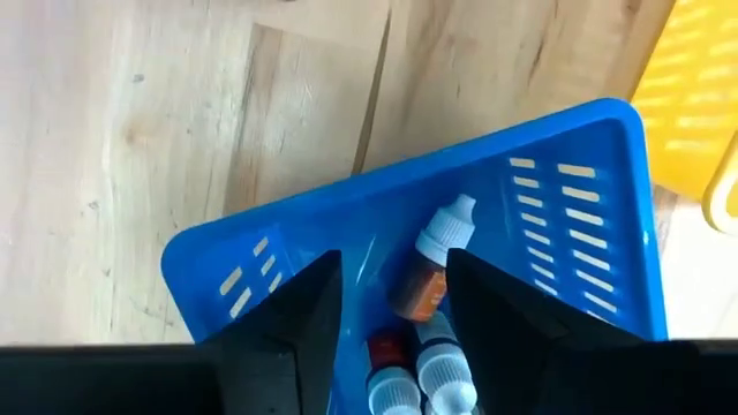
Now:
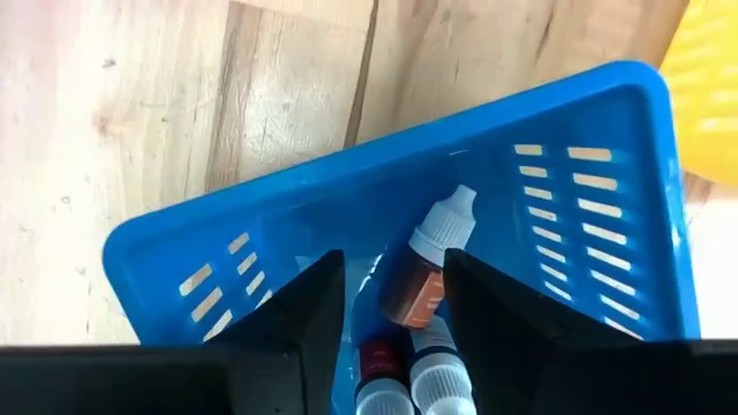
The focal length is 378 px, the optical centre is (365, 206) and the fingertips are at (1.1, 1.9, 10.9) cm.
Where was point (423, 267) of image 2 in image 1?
[427, 267]
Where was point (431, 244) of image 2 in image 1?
[435, 246]
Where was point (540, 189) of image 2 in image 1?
[532, 198]
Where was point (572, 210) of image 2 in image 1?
[560, 217]
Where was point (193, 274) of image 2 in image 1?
[228, 277]
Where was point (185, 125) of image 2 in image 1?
[208, 136]
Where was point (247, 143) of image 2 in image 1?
[266, 153]
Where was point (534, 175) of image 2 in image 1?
[527, 186]
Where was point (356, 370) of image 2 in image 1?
[367, 360]
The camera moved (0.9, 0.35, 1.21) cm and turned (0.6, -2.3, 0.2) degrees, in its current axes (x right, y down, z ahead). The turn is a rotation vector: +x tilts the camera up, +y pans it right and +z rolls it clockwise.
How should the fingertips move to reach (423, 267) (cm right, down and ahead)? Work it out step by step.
In image 1: (427, 267)
Lens distortion: small
Without the rotation = (427, 267) rotated by (-0.6, 2.3, -0.2) degrees = (443, 271)
Shift in x = 443 - 423 = 20 px
Pixels from centre = 443 - 365 = 78 px
Depth = (focal length × move right - pixels from centre × move ahead) / shift = (378 × 0.9 - 78 × 1.21) / 20 = (340.2 - 94.38) / 20 = 245.82 / 20 = 12.3 cm
Right of the camera = (x - centre x) × depth / focal length = (423 - 365) × 12.3 / 378 = 1.9 cm
Down from the camera = (y - centre y) × depth / focal length = (267 - 206) × 12.3 / 378 = 2.0 cm
Offset = (right, down, depth) - fingertips = (1.9, 2.0, 12.3) - (1.1, 1.9, 10.9) = (0.8, 0.1, 1.4) cm
If I closed now, would that point be between the fingertips? maybe
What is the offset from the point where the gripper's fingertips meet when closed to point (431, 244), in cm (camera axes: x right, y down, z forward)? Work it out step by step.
In image 1: (435, 246)
Lens distortion: small
Without the rotation = (435, 246) rotated by (-0.6, 2.3, -0.2) degrees = (451, 250)
Shift in x = 451 - 431 = 20 px
Pixels from centre = 451 - 365 = 86 px
Depth = (focal length × move right - pixels from centre × move ahead) / shift = (378 × 0.9 - 86 × 1.21) / 20 = (340.2 - 104.06) / 20 = 236.14 / 20 = 11.8 cm
Right of the camera = (x - centre x) × depth / focal length = (431 - 365) × 11.8 / 378 = 2.1 cm
Down from the camera = (y - centre y) × depth / focal length = (244 - 206) × 11.8 / 378 = 1.2 cm
Offset = (right, down, depth) - fingertips = (2.1, 1.2, 11.8) - (1.1, 1.9, 10.9) = (1.0, -0.7, 0.9) cm
If I closed now, would that point be between the fingertips? maybe
